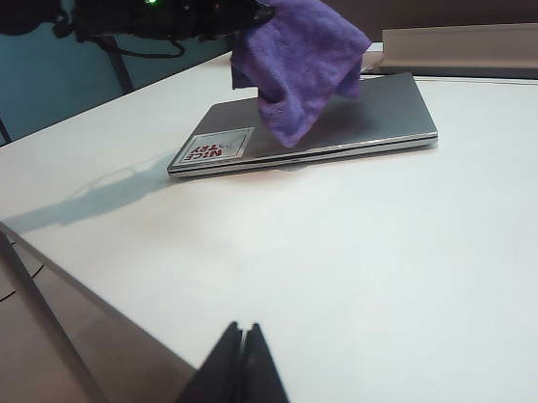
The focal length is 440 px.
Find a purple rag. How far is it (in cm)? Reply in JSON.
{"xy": [302, 58], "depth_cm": 49.9}
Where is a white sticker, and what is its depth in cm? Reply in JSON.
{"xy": [222, 145], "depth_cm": 57.1}
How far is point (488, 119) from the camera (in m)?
0.53
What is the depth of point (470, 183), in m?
0.41
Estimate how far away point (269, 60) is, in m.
0.47
